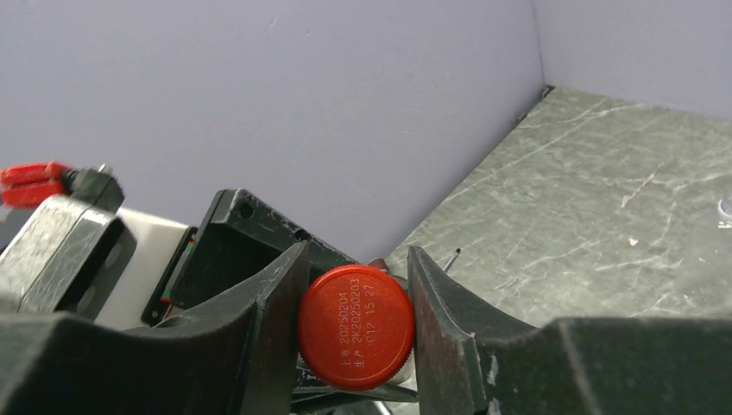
Tell me whether point (42, 225) is closer to the camera than point (713, 68). (Y/N)
Answer:
Y
Please determine whether point (312, 296) is closer to the camera than point (403, 257). (Y/N)
Answer:
Y
Which is at a greater distance from the camera, point (274, 94) or point (440, 54)?
Answer:
point (440, 54)
What's the straight distance from point (42, 225) over to point (403, 257)?
Answer:
0.645 m
